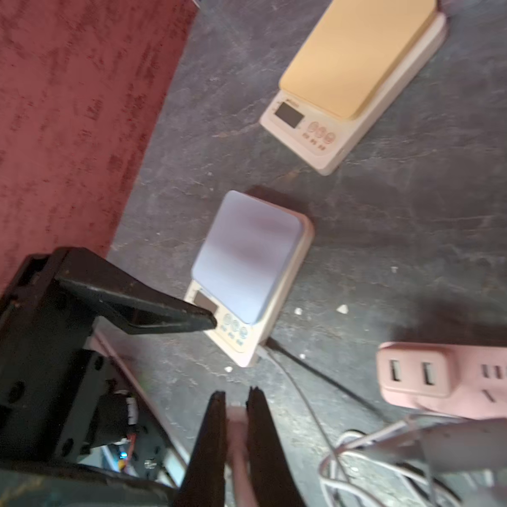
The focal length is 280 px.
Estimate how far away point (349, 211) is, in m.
0.31
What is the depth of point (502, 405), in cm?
18.4
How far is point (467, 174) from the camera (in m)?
0.25
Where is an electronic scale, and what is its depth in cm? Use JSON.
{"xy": [249, 267], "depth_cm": 32.8}
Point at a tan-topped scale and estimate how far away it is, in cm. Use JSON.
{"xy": [355, 61], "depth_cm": 30.4}
